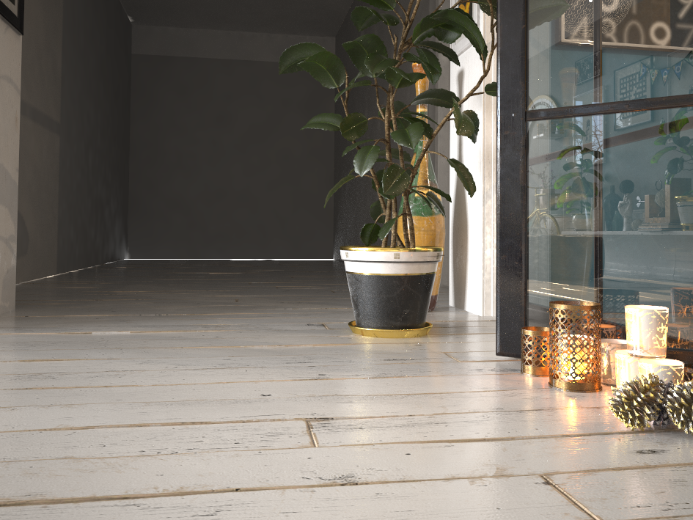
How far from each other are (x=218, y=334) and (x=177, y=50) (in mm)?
6986

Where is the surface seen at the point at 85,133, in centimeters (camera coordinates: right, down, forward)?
(-237, -115, 586)

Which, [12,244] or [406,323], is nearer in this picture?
[406,323]

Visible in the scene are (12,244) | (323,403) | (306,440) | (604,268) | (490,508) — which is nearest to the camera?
(490,508)

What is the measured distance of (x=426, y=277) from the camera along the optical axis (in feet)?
7.06

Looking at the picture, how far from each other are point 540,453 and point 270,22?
781 cm

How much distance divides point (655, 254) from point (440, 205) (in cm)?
90

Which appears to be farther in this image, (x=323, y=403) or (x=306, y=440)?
(x=323, y=403)

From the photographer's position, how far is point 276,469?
947 millimetres

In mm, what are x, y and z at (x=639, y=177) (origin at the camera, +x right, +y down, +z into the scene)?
(715, -202, 1561)

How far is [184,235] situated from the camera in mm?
8386

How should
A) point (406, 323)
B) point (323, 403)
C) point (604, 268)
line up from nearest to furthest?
point (323, 403) < point (604, 268) < point (406, 323)

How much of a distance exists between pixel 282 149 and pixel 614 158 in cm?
722

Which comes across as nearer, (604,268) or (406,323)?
(604,268)

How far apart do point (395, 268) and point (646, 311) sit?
941 mm

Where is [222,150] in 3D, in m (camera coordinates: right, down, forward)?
(-1.62, -1.43, 8.42)

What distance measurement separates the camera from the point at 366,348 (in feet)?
6.44

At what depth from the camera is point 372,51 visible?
2205 mm

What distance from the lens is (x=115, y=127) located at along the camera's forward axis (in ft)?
23.8

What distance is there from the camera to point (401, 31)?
504cm

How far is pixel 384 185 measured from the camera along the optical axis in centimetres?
208

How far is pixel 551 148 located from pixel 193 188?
283 inches

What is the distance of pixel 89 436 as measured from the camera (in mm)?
1098
